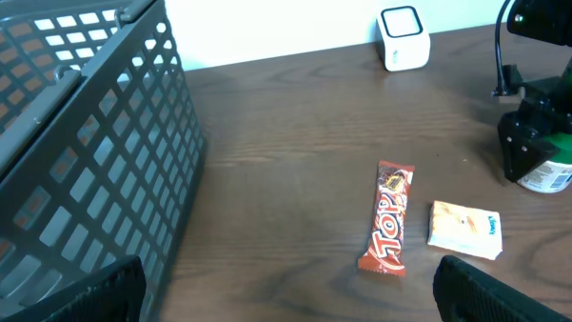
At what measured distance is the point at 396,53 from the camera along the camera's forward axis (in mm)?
617

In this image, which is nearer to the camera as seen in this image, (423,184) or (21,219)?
(21,219)

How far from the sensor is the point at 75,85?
0.735 feet

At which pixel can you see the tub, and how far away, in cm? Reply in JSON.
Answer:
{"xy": [554, 171], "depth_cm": 36.2}

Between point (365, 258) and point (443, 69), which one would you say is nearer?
point (365, 258)

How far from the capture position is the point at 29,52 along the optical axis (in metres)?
0.449

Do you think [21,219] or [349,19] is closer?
[21,219]

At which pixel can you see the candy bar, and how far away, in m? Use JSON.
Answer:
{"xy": [389, 220], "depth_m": 0.389}

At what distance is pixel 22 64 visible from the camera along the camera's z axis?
1.469ft

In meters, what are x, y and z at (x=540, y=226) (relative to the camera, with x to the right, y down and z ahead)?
(0.313, 0.080, 0.376)

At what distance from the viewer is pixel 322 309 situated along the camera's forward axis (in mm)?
352

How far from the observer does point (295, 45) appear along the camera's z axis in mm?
742

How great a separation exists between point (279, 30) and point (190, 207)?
0.465 metres

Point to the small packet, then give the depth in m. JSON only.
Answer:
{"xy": [465, 229], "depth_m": 0.358}

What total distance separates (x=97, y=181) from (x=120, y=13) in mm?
162

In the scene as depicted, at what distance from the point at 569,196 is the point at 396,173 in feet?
0.715

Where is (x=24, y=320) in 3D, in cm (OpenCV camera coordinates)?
(-5.1, 3.1, 6.0)

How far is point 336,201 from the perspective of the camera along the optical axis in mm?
447

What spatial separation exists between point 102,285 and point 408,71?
0.668m

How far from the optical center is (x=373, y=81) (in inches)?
24.83
